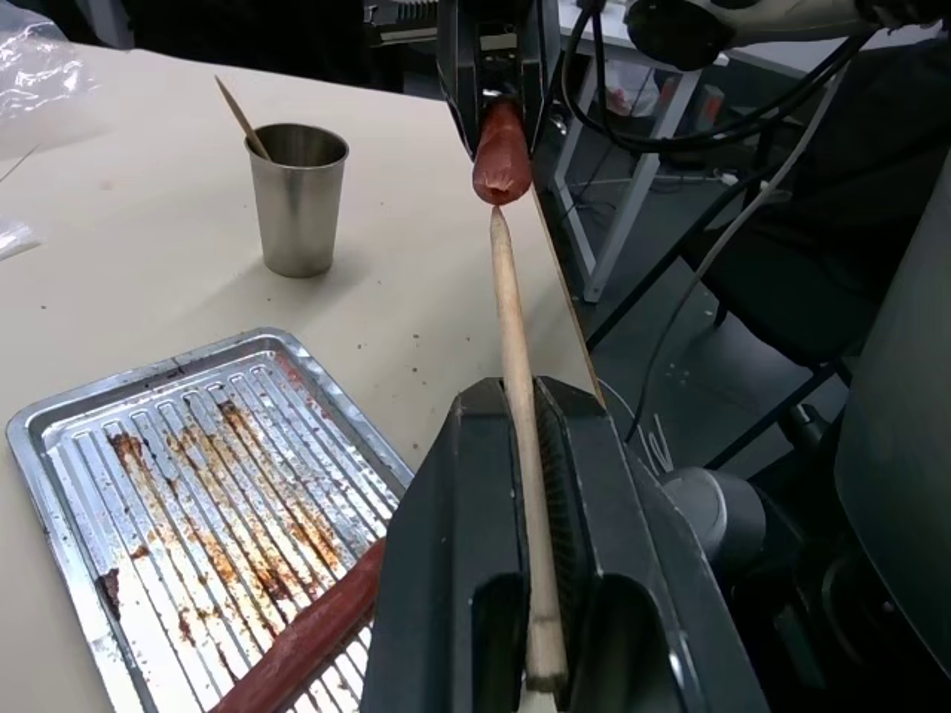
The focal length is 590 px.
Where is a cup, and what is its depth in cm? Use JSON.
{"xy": [296, 198], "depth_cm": 36.3}
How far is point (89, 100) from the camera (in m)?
0.518
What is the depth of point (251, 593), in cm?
23.4
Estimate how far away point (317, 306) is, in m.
0.376
